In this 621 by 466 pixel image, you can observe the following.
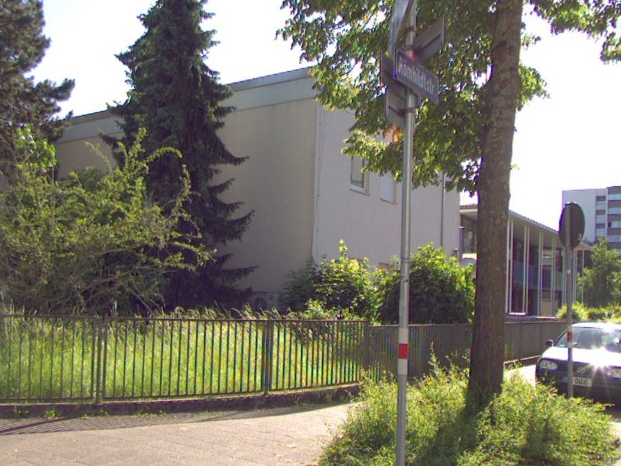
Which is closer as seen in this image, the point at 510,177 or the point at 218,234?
the point at 510,177

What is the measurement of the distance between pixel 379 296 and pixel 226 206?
464 centimetres

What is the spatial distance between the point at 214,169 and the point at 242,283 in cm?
421

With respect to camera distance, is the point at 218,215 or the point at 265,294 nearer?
the point at 218,215

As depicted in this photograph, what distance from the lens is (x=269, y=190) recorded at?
2132cm

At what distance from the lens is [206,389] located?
9.50m

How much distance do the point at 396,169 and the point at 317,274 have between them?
9.08 m

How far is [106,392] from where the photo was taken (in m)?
8.74

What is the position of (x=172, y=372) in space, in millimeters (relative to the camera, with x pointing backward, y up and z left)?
(-8999, -1779, 1835)

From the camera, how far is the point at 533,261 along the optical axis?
163 feet

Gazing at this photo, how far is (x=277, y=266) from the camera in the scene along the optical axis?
21.0 m

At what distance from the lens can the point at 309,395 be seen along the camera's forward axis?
1041 cm

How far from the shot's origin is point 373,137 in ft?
33.0

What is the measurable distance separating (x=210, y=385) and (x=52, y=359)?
222 centimetres

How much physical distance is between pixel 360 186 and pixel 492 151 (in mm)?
15622

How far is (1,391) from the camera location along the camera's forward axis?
8.29m

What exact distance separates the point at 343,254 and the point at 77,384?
10855 millimetres

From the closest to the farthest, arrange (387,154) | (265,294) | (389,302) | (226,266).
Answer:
(387,154) → (389,302) → (226,266) → (265,294)

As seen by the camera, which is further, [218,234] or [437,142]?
[218,234]

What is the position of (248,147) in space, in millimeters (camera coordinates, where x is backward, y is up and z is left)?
(-21877, 2559, 1976)

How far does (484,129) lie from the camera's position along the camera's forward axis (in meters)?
8.12

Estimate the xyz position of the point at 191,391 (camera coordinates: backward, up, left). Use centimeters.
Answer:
(-934, -211, 165)

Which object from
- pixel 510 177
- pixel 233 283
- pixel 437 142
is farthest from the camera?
pixel 233 283
